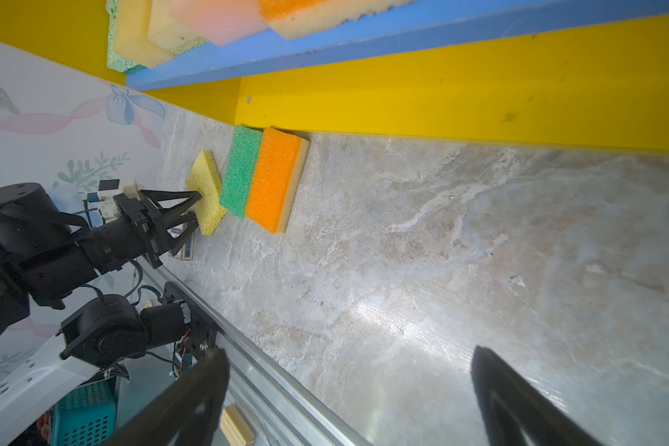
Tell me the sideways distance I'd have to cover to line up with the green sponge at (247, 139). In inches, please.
left: 5.5
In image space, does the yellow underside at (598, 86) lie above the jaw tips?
yes
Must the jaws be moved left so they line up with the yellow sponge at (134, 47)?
yes
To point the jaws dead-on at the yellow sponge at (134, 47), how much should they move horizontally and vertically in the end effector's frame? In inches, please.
left: 6.8; up: 4.2
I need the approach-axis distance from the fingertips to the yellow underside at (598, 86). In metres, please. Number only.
0.111
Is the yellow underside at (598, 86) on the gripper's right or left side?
right
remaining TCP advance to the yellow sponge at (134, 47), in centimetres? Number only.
18.7
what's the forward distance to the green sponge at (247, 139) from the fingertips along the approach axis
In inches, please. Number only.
12.4
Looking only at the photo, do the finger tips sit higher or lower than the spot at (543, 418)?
higher
